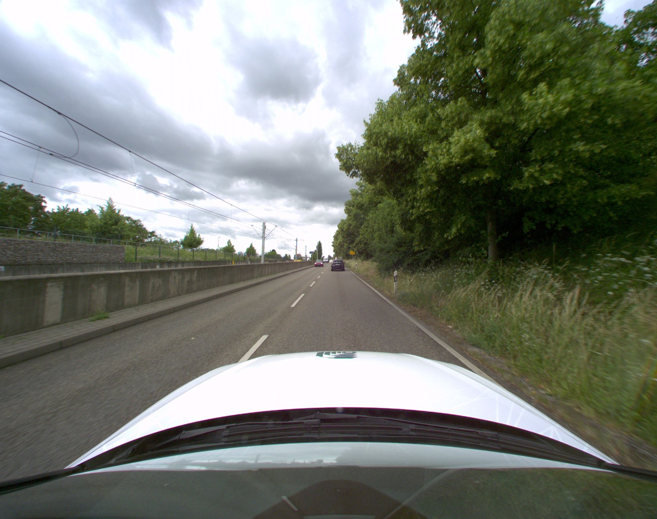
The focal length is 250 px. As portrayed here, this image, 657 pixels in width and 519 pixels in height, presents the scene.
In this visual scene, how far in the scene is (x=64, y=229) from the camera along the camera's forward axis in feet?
128

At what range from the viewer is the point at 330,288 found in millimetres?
12924

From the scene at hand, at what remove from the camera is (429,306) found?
23.7 ft

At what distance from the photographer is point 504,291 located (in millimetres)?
6055

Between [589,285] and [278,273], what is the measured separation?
856 inches

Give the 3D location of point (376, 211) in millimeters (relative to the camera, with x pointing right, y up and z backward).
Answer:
(3353, 3578, -19005)

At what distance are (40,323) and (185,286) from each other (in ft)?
15.7

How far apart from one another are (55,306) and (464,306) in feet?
29.6

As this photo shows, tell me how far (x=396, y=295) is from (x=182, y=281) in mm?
8059

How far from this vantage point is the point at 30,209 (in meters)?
33.3

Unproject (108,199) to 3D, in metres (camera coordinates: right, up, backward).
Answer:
(-23.33, 5.99, -25.49)

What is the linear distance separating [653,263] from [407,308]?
4.84 meters

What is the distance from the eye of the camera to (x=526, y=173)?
4774mm

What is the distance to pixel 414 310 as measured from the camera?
7336 millimetres

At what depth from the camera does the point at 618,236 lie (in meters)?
5.68

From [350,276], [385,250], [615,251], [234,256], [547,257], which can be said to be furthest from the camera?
[234,256]

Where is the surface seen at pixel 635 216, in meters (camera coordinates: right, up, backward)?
(8.47, 1.14, -6.88)

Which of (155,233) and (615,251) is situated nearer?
(615,251)

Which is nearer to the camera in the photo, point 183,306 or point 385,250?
point 183,306

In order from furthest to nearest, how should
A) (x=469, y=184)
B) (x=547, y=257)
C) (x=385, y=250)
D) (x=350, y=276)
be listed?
1. (x=350, y=276)
2. (x=385, y=250)
3. (x=547, y=257)
4. (x=469, y=184)

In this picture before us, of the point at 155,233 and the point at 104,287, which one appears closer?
the point at 104,287

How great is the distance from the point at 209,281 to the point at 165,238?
6757 cm

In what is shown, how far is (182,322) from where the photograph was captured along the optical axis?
6143 mm
